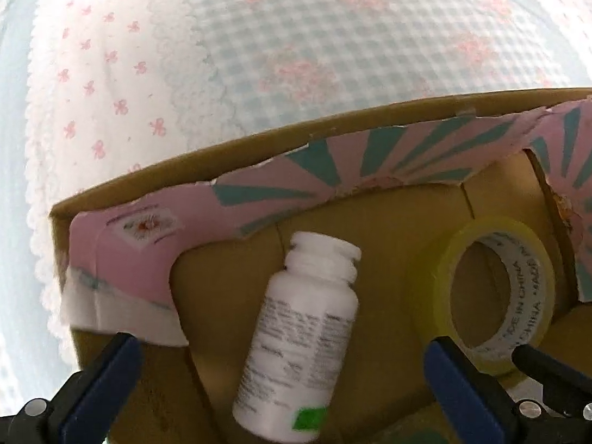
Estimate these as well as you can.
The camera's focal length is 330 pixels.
### With x increasing rightward in the image, would sorting the list [the white pill bottle seen at <301, 339>, the yellowish tape roll] by descending x leave it unchanged?
No.

### If the yellowish tape roll slid steadily leftward across the picture while the white pill bottle seen at <301, 339> stayed put, would their side-to-side gap shrink at first?
Yes.

